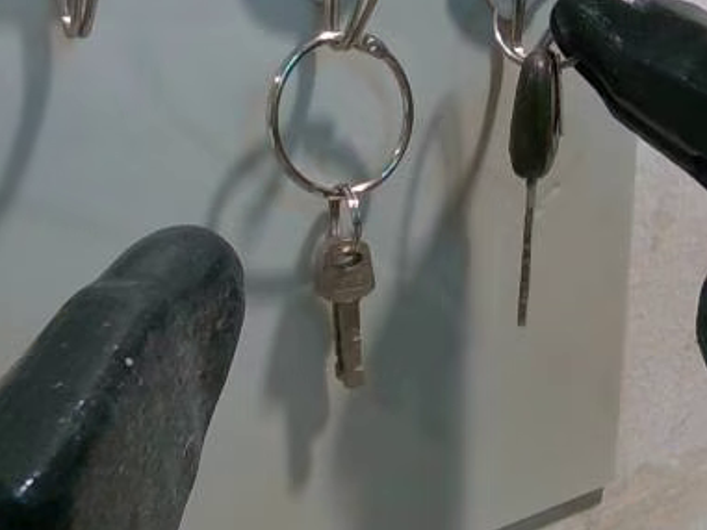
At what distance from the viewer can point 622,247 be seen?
0.27 meters

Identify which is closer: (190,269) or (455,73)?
(190,269)

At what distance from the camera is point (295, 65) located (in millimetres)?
193

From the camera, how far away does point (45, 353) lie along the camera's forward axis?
2.77 inches

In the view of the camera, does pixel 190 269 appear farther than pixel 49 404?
Yes

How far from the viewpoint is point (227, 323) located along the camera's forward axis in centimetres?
9.9

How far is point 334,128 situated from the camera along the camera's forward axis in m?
0.20

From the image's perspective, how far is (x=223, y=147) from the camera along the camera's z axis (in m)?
0.19

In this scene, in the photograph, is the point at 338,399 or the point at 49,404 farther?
the point at 338,399

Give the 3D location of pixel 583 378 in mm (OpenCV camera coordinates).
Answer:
(85, 42, 276)

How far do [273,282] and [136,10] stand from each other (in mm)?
76

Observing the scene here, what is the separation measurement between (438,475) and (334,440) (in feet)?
0.15

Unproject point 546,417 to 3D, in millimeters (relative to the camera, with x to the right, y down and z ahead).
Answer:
(69, 54, 270)

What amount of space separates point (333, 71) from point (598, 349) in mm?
148

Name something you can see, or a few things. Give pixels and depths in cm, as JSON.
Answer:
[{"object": "black-headed key", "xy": [535, 113], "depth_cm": 18.8}, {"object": "small silver key", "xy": [344, 297], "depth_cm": 20.2}]

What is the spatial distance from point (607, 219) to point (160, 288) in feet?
0.70

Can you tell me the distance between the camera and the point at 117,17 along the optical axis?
0.562 ft

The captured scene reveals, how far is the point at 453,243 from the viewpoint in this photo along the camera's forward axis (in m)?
0.23
